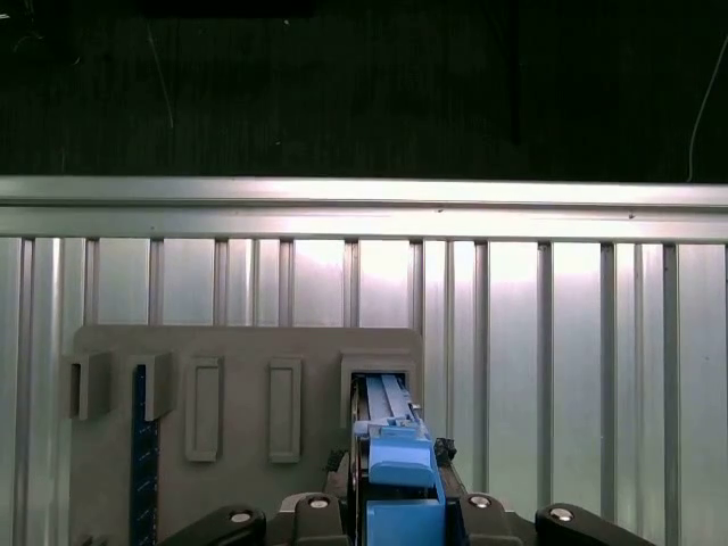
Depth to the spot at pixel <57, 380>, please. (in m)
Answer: Approximately 0.270 m.
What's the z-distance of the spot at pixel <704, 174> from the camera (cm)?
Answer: The depth is 111.5 cm.
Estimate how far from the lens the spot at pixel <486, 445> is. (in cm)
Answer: Estimated at 27.4 cm.
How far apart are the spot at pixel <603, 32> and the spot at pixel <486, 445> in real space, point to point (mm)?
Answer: About 1225 mm apart.
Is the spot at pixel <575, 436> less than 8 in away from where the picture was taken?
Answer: No
